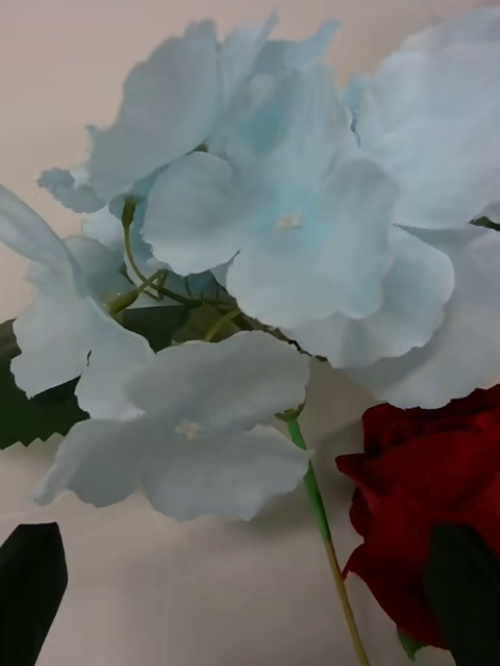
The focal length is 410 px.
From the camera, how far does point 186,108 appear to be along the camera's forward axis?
7.1 centimetres

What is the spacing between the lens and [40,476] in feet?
0.52

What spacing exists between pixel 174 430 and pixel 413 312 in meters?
0.05

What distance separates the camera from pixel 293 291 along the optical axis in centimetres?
6.7

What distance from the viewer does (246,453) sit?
3.83 inches

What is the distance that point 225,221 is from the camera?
7.5cm

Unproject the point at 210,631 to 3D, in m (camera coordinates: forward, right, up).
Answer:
(0.149, -0.014, -0.110)

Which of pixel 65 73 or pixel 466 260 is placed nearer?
pixel 466 260

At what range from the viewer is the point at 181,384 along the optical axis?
8.1 cm

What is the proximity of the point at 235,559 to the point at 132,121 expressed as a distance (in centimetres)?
15.1

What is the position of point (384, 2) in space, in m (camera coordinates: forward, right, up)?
(0.227, 0.077, 0.187)

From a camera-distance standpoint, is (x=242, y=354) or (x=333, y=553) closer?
(x=242, y=354)

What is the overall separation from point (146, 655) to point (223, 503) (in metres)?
0.09

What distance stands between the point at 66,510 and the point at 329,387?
115mm

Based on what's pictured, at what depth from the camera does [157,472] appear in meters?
0.10

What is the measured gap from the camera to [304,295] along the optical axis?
66 millimetres

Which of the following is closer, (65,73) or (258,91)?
(258,91)
